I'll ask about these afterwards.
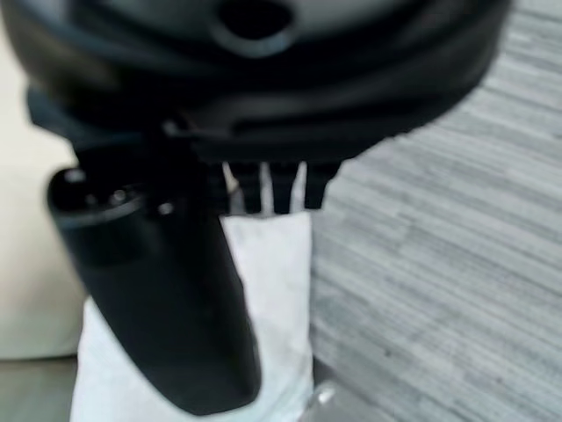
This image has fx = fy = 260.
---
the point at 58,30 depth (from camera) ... 4.1 centimeters
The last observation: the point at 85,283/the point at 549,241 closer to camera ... The point at 85,283
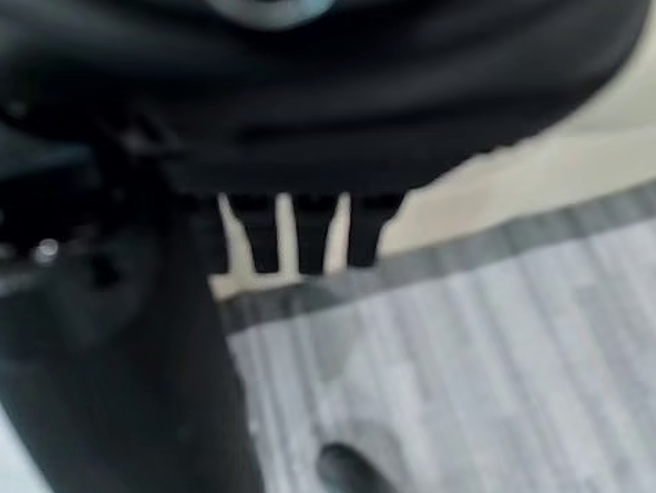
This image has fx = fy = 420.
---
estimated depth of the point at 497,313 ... 62.4 centimeters
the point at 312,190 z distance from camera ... 7.6 centimeters
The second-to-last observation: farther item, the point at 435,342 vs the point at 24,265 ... The point at 435,342
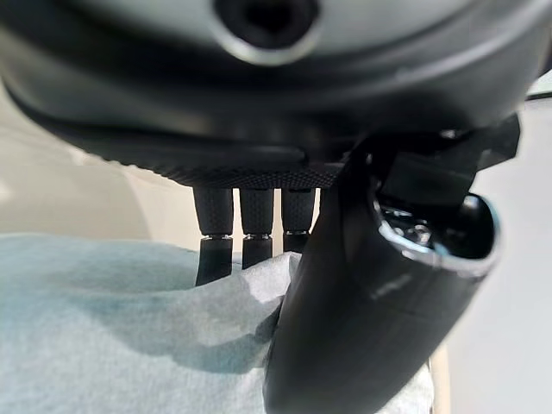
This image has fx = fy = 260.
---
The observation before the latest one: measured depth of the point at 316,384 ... 61.0 centimeters
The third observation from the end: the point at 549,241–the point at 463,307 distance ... 23.9 centimeters
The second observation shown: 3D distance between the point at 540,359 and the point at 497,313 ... 8.4 centimeters
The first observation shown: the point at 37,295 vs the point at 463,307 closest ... The point at 37,295
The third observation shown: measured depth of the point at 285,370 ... 10.3 centimeters
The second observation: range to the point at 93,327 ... 5.9 centimeters
